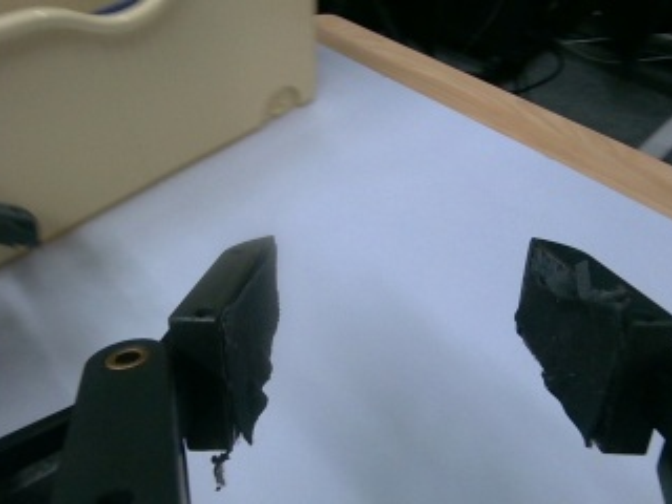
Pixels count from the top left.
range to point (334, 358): 11.3 inches.
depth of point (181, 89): 14.0 inches.
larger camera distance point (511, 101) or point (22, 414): Point (511, 101).
